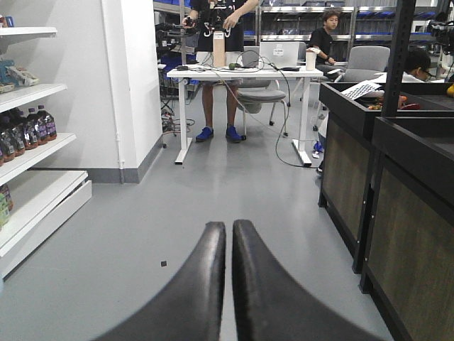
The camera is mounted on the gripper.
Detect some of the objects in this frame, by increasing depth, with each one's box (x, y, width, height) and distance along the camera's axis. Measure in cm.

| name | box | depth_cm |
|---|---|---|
| black storage bin | [361, 117, 93, 223] | 110.8 |
| white shelf | [0, 84, 67, 28] | 175.2 |
| white shelf | [0, 133, 76, 52] | 183.9 |
| white shelf | [0, 170, 87, 87] | 198.1 |
| dark soda bottle | [37, 104, 20, 37] | 202.3 |
| white cup | [306, 50, 11, 21] | 278.9 |
| white table | [167, 65, 156, 102] | 284.3 |
| silver laptop | [258, 41, 41, 28] | 291.1 |
| blue shoe | [226, 126, 17, 17] | 349.8 |
| blue shoe | [196, 126, 18, 16] | 353.9 |

